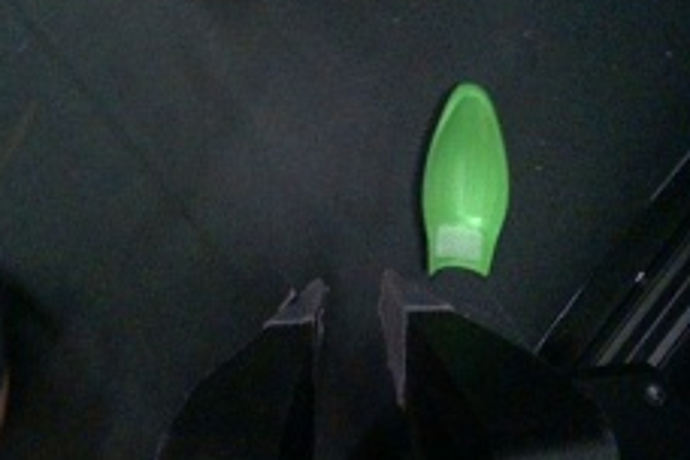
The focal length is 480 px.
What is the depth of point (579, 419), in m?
0.074
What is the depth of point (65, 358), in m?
0.187
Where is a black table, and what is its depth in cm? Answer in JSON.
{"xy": [155, 71], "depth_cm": 17.9}
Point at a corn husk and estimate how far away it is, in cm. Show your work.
Location: (467, 177)
Endpoints: (422, 176), (509, 182)
Size in the image = sqrt((509 - 422)^2 + (182 - 176)^2) = 87 px
Real size: about 3.4 cm
Distance = focal length * real size / size in the image = 480 * 3.4 / 87 = 18.8 cm
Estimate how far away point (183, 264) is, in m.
0.187
